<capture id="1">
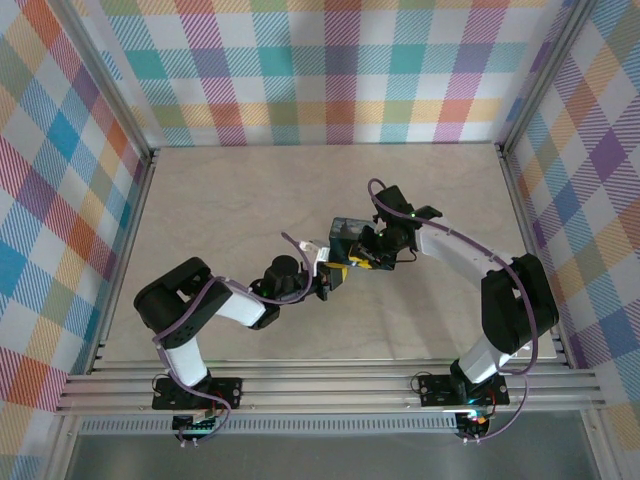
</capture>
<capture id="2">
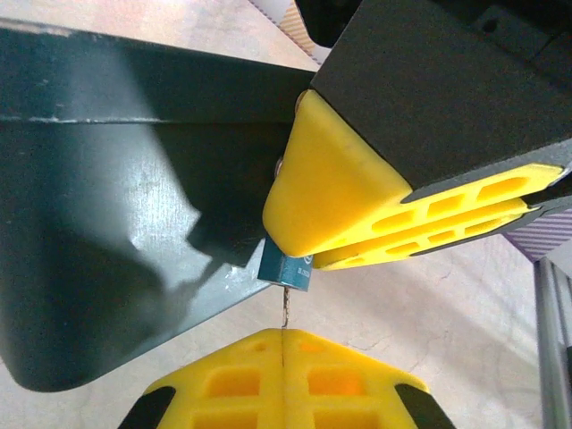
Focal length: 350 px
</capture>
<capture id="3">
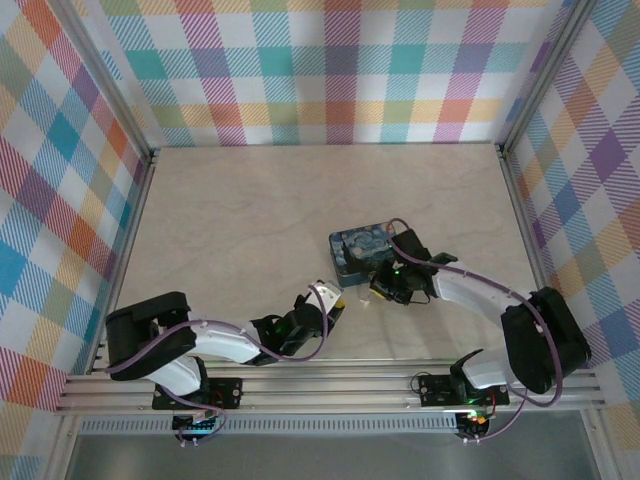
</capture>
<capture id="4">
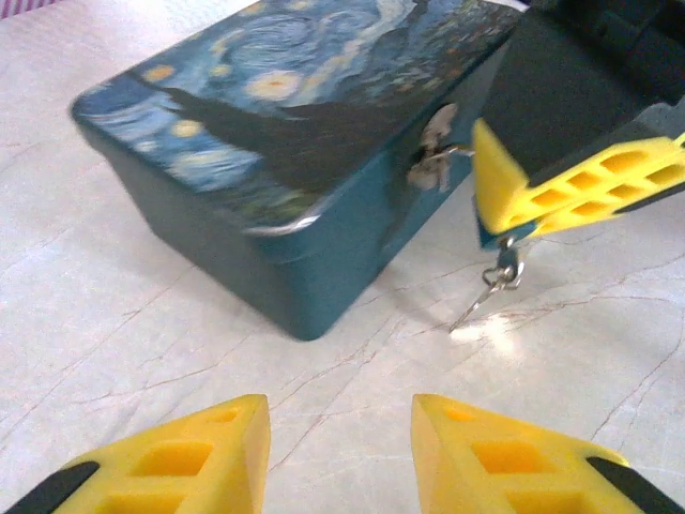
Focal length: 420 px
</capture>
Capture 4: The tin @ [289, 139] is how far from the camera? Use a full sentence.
Relative to the camera, the tin @ [289, 139] sits at a depth of 5.9 inches.

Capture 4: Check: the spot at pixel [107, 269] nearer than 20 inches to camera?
yes

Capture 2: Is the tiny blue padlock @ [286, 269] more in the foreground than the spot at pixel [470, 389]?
yes

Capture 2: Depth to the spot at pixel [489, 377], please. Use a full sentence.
From the lens, the spot at pixel [489, 377] is about 10.8 inches away.

